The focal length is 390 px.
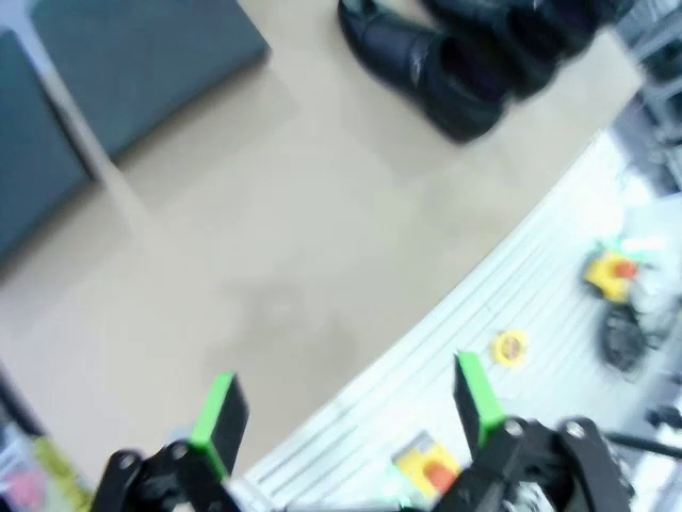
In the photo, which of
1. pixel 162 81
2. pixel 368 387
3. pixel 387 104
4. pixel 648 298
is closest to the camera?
pixel 162 81

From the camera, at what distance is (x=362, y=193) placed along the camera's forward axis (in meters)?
0.446

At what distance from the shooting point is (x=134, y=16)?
319mm

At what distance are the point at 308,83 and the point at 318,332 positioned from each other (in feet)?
0.982

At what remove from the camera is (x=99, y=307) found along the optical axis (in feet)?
1.239

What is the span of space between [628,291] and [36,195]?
38.64 inches

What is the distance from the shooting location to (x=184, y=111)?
413 mm

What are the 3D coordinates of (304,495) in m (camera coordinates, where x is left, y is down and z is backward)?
(0.062, 0.369, -0.534)

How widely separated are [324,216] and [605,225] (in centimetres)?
62.0

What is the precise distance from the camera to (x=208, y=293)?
1.327 feet

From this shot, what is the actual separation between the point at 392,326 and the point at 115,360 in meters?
0.323

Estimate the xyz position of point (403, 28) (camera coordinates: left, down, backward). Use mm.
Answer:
(-73, -284, -409)

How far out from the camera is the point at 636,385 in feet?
2.184

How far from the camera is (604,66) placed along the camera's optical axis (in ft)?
1.844

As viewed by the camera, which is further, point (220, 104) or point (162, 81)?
point (220, 104)

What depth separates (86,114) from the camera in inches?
12.64

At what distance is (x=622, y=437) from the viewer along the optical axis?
1.550 feet

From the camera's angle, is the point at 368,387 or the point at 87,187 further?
the point at 368,387

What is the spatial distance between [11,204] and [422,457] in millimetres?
625

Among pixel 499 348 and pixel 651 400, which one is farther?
pixel 651 400

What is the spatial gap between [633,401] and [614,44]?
78.9 centimetres

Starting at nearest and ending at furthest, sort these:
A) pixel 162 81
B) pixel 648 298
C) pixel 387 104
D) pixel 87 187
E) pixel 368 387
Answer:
1. pixel 162 81
2. pixel 87 187
3. pixel 387 104
4. pixel 368 387
5. pixel 648 298

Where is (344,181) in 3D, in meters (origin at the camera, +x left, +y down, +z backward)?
(-0.001, -0.093, -0.443)
